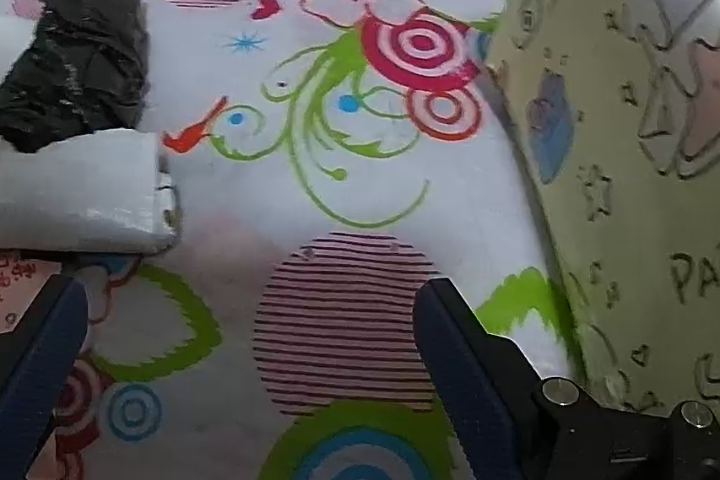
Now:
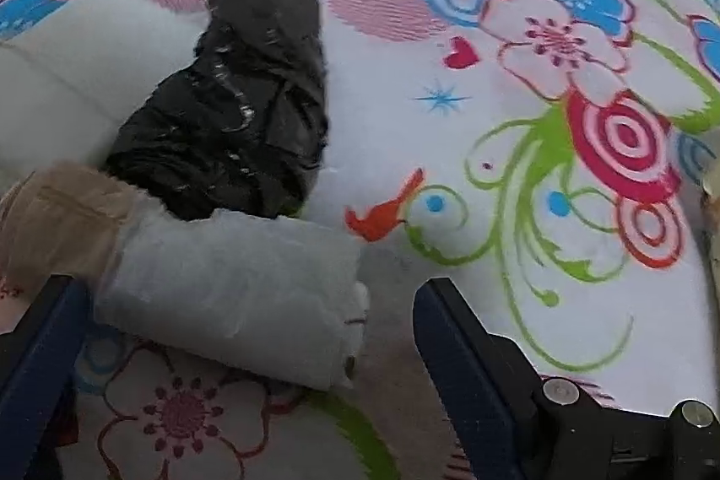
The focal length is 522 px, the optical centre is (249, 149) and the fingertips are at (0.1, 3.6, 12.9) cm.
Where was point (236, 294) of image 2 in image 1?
[67, 187]
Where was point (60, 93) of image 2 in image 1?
out of view
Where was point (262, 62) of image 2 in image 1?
[80, 33]
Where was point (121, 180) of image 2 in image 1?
out of view
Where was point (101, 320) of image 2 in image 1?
out of view
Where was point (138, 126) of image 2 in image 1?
out of view
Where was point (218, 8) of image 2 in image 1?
[44, 0]
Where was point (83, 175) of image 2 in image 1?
out of view
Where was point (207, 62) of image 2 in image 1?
[41, 40]
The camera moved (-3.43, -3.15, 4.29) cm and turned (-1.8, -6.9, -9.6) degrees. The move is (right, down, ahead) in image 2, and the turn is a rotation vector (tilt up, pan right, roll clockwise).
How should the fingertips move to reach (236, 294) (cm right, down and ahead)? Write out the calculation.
Same point in image 1: (67, 187)
Lens distortion: small
Corrected for the turn = (67, 187) rotated by (1.8, 6.9, 9.6) degrees = (133, 145)
Parallax in y = 145 - 294 = -149 px
Pixels from centre = 145 - 149 = -4 px
Depth = (focal length * move down - pixels from centre * move ahead) / parallax = (522 * (-3.15) - (-4) * 4.29) / (-149) = (-1644.3 - (-17.16)) / (-149) = -1627.14 / (-149) = 10.9 cm
Right of the camera = (x - centre x) * depth / focal length = (236 - 249) * 10.9 / 522 = -0.3 cm
Down from the camera = (y - centre y) * depth / focal length = (294 - 149) * 10.9 / 522 = 3.0 cm
From the fingertips = (right, down, depth) - fingertips = (-0.3, 3.0, 10.9) - (0.1, 3.6, 12.9) = (-0.4, -0.6, -2.0) cm
Between the fingers? maybe
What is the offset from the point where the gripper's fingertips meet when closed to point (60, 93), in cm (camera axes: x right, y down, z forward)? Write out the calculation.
Same point in image 1: out of view, so can't triangulate
Estimated depth ~ 14.9 cm
Right of the camera ~ -5.7 cm
Down from the camera ~ -1.7 cm
From the fingertips = (right, down, depth) - fingertips = (-5.7, -1.7, 14.9) - (0.1, 3.6, 12.9) = (-5.8, -5.3, 2.0) cm
Between the fingers? no
